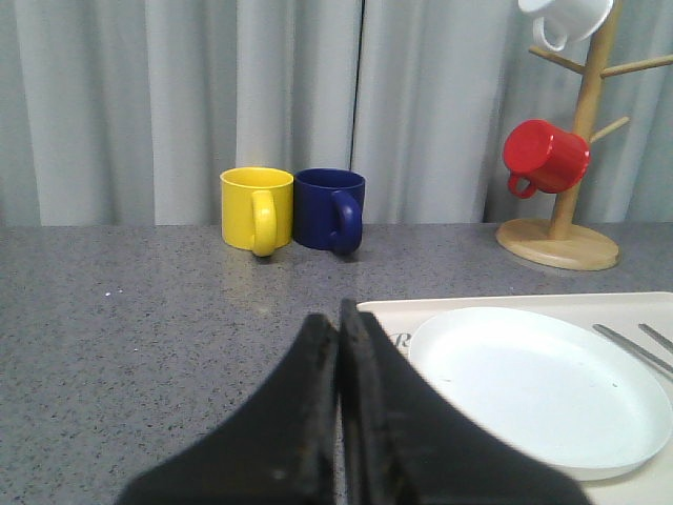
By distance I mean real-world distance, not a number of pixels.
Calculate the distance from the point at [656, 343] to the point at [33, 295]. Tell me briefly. About 22.9 in.
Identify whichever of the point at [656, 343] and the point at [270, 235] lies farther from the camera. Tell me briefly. Looks like the point at [270, 235].
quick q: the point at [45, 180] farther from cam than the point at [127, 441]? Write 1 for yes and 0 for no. 1
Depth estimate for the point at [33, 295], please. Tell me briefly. Roughly 19.6 in from the viewpoint.
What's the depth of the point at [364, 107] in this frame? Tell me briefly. Roughly 25.7 in from the viewpoint.
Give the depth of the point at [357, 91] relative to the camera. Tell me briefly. 25.7 in, roughly.
